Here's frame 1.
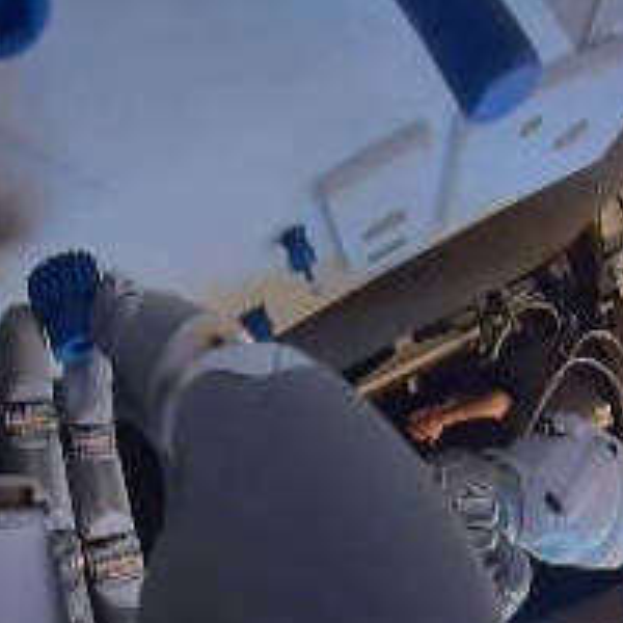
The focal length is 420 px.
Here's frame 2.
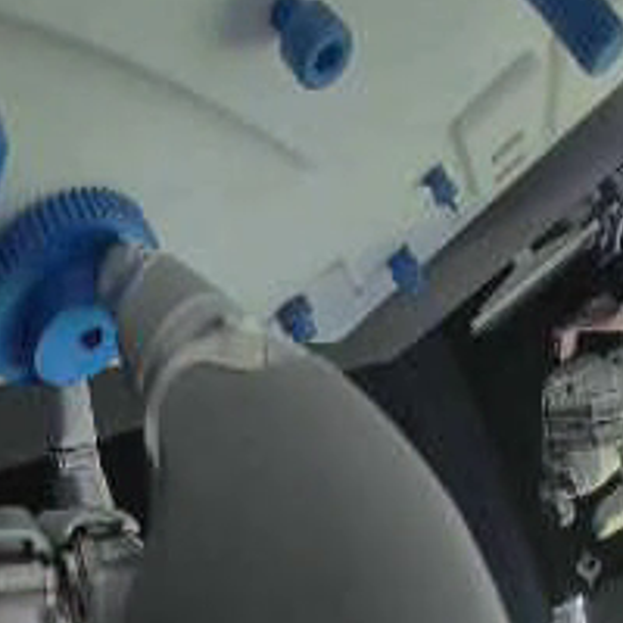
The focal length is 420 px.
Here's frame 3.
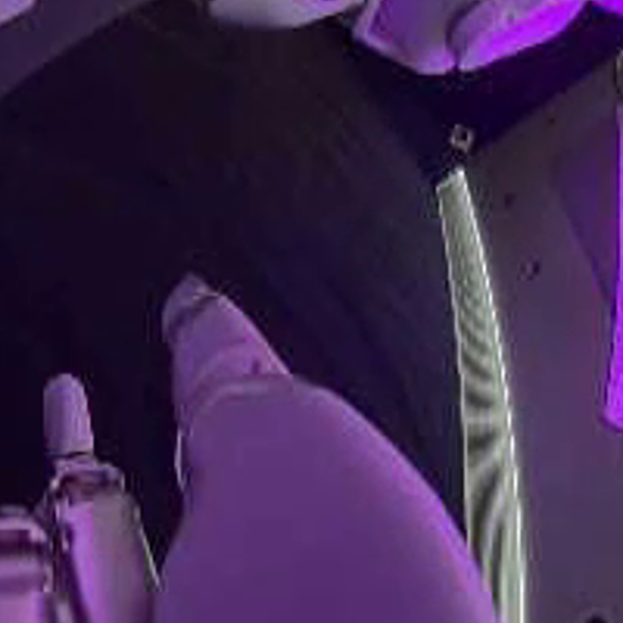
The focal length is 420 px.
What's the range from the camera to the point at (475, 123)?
2599 millimeters.
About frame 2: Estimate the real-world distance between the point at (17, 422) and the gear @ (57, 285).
112 millimeters.
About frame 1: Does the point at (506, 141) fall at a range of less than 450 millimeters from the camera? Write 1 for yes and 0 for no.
1
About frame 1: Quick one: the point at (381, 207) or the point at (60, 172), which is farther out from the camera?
The point at (381, 207).
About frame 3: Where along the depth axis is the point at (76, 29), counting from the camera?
425 millimeters.
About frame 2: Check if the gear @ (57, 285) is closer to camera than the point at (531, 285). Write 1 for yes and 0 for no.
1
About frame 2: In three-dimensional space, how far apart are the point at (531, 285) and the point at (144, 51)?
1765 millimeters.
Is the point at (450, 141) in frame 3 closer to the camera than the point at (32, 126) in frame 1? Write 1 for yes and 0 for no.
0
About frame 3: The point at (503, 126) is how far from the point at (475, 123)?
175 millimeters.
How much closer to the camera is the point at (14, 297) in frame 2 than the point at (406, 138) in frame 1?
82 millimeters.
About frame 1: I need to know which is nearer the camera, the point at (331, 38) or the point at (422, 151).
The point at (331, 38).
